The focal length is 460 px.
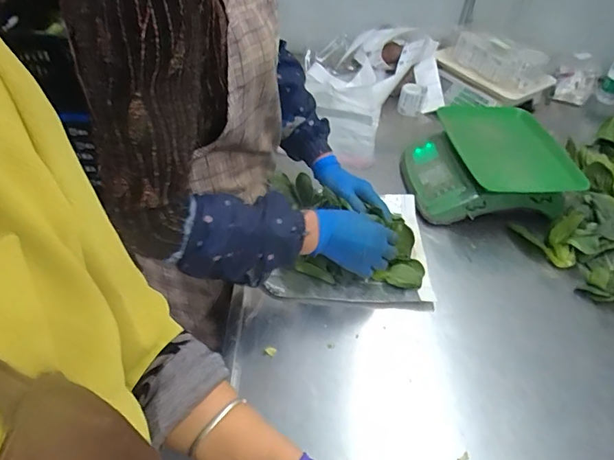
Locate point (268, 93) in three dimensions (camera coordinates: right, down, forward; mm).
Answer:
(-53, -186, 624)

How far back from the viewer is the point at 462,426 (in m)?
0.605

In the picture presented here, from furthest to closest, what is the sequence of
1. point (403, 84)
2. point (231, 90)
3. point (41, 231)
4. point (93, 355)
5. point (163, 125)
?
point (403, 84) > point (231, 90) > point (163, 125) > point (93, 355) > point (41, 231)

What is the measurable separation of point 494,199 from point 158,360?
0.687 meters

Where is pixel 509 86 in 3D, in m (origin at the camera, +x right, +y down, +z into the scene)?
(0.508, -0.358, 1.141)

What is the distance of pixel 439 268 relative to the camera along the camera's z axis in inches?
32.27

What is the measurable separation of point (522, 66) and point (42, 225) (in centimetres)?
115.4

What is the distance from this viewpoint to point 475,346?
688mm

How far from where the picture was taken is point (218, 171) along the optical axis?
0.673 m

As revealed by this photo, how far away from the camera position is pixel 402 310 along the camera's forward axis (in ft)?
2.409

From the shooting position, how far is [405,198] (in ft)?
2.979

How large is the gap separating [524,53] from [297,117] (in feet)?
2.195

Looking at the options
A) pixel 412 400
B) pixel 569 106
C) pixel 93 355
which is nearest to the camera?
pixel 93 355

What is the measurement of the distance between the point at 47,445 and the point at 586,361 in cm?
74.1

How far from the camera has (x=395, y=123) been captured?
1.188m

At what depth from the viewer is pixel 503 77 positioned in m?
1.120

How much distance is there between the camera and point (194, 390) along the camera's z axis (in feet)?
1.212

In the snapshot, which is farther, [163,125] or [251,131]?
[251,131]

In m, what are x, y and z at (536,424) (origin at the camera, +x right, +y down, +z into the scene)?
(0.308, 0.261, 0.612)

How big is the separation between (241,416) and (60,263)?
22.1 centimetres

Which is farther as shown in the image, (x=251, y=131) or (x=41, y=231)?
(x=251, y=131)

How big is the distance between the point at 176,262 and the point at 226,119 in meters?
0.189

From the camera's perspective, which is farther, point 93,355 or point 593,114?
point 593,114
